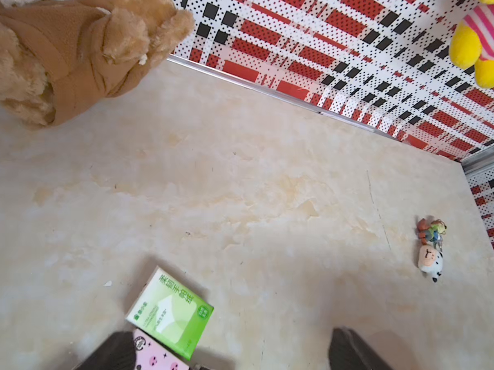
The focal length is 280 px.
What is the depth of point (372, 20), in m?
0.435
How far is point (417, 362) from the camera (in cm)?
41.4
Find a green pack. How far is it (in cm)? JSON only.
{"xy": [168, 311], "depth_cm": 27.2}
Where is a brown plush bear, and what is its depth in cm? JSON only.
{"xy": [46, 56], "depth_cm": 23.9}
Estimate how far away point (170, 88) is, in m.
0.416
